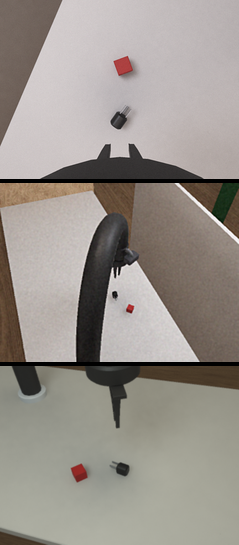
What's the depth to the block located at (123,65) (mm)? approx. 270 mm
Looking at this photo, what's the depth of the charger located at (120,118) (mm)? approx. 275 mm
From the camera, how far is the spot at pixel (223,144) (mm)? approx. 306 mm
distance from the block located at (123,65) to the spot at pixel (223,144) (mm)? approx. 255 mm
